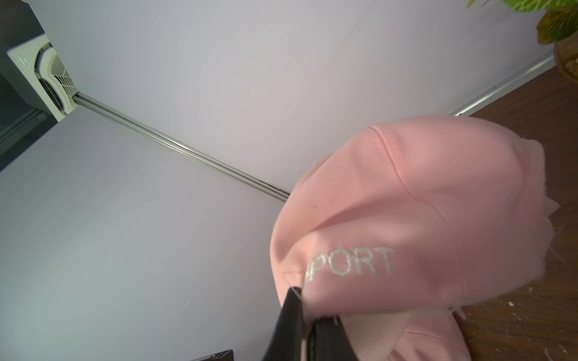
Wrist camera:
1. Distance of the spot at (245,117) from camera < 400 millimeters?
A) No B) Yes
A
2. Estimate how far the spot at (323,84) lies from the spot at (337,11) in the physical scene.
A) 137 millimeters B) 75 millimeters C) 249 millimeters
A
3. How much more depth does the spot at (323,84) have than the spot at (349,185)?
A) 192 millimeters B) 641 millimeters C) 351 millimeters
C
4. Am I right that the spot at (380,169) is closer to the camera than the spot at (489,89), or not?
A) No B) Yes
B
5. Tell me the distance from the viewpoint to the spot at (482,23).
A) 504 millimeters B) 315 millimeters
B
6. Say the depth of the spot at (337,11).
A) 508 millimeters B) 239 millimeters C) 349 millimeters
C
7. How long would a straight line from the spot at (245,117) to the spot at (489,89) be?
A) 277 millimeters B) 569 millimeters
B
